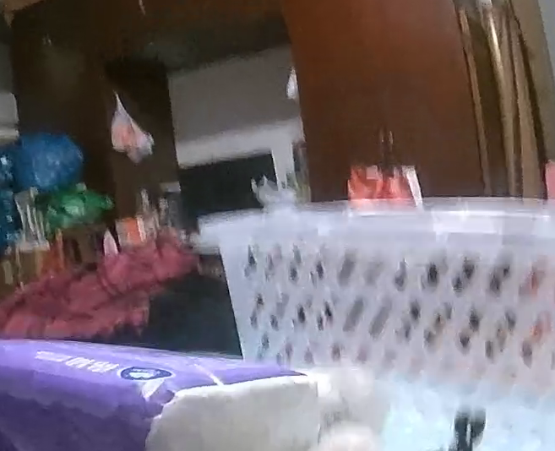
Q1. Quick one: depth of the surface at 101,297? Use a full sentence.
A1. The surface at 101,297 appears at a camera distance of 1.49 m.

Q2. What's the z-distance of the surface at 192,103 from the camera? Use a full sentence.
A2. From the viewpoint of this photo, the surface at 192,103 is 3.63 m away.

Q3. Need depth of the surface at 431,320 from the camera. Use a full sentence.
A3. Relative to the camera, the surface at 431,320 sits at a depth of 0.27 m.

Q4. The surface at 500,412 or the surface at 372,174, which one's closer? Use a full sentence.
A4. Looking at the surface at 372,174 and the surface at 500,412, the camera sits closer to the surface at 500,412.

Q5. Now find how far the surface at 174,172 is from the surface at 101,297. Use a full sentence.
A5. The real-world distance between the surface at 101,297 and the surface at 174,172 is approximately 2.20 m.

